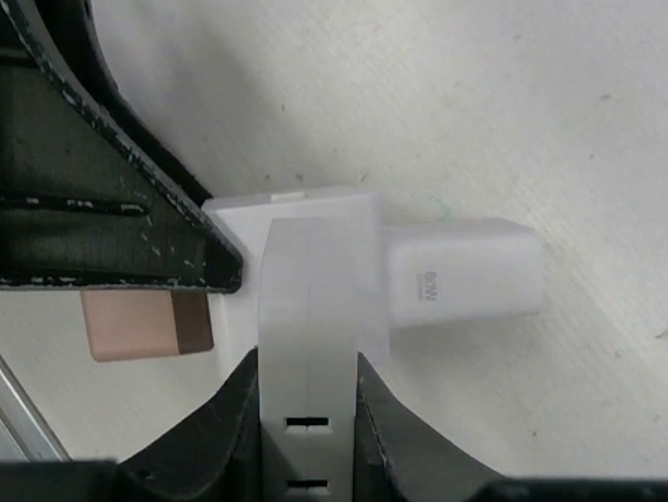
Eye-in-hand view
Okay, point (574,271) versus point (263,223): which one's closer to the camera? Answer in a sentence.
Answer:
Between point (263,223) and point (574,271), the nearer to the camera turns out to be point (263,223).
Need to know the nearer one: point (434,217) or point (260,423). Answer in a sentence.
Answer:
Of the two, point (434,217) and point (260,423), the one nearest the camera is point (260,423).
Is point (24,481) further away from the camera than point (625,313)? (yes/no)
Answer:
no
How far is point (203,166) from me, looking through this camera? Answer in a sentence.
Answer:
The distance from the camera to point (203,166) comes out to 28.6 centimeters.
